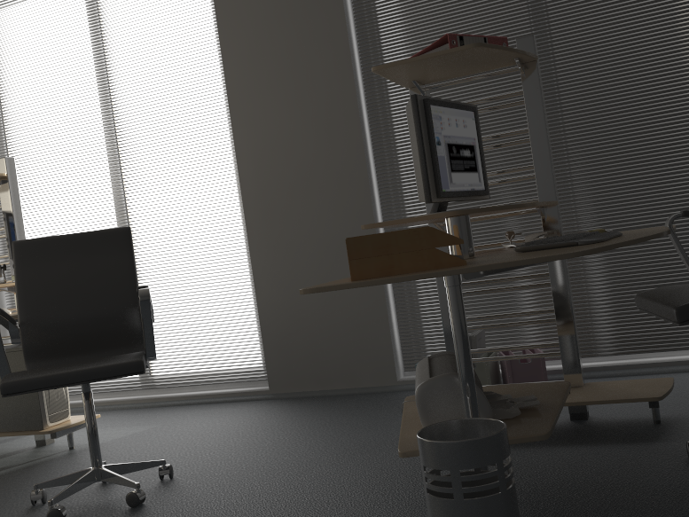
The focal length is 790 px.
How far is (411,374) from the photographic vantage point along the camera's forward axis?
448 cm

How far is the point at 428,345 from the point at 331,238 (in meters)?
0.81

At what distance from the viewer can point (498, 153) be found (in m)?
4.16

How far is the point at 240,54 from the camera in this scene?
4.59m

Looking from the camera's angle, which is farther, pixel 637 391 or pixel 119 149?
pixel 119 149

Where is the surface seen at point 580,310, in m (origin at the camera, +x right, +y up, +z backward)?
(1.21, -0.27, -4.06)

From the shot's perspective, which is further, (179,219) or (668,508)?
(179,219)

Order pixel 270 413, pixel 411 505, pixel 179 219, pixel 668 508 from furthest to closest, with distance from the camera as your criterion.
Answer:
pixel 179 219, pixel 270 413, pixel 411 505, pixel 668 508

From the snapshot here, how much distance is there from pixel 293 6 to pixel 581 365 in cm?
257

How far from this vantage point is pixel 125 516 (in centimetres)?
275

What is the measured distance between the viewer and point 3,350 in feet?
9.28

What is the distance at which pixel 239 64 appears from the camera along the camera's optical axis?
15.1 feet

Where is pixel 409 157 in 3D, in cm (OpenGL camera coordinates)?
(36, 56, -434)

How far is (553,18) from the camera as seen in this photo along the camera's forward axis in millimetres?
4012

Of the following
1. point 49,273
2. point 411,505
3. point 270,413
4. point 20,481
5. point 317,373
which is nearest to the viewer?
point 411,505

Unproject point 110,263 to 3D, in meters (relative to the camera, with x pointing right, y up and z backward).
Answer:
(-0.98, -0.02, -3.28)

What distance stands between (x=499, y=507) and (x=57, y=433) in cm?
282

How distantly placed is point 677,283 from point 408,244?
2329 mm

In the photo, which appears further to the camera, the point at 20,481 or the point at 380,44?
the point at 380,44

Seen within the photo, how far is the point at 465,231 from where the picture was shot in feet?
8.22

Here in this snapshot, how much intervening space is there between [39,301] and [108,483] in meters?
0.80

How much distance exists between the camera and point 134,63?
16.2 ft

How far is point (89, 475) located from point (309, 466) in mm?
838
